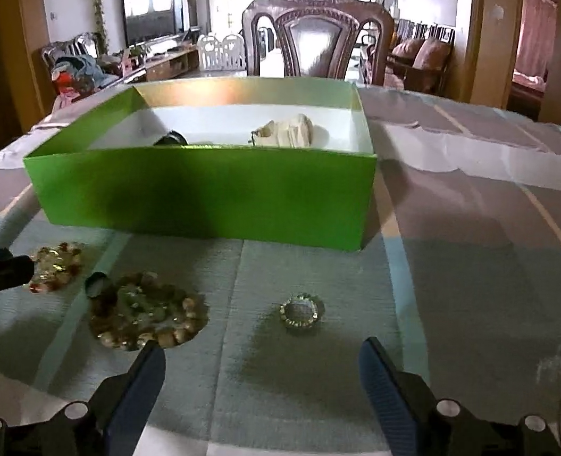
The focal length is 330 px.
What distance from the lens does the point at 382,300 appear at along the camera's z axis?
192 mm

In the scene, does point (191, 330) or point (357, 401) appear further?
point (191, 330)

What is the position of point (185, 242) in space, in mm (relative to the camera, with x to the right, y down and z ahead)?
(-69, 10, 233)

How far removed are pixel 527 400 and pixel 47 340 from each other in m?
0.296

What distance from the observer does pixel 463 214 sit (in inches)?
10.50

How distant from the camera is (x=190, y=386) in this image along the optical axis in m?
0.147

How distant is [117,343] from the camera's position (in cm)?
15.9

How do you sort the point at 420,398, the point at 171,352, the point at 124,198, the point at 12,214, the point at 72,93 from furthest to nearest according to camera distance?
the point at 72,93, the point at 12,214, the point at 124,198, the point at 171,352, the point at 420,398

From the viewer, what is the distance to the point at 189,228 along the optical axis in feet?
0.765

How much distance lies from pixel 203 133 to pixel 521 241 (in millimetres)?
368

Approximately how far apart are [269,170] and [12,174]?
1.374ft

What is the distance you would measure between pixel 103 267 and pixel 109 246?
0.080 feet

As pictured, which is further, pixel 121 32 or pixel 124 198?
pixel 121 32

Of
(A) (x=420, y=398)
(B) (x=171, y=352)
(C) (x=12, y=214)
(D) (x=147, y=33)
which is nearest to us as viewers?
(A) (x=420, y=398)

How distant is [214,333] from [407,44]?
342.5 cm

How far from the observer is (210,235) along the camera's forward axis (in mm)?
235

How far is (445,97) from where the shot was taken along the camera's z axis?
209.4 centimetres

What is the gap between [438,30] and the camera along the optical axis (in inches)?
88.86

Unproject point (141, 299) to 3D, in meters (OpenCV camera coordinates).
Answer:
(-0.082, 0.041, 0.178)

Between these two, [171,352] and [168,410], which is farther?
[171,352]

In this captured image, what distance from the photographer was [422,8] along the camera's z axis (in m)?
2.841

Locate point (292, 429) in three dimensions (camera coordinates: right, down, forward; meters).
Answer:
(0.007, 0.092, 0.131)

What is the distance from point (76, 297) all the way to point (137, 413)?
0.153 meters
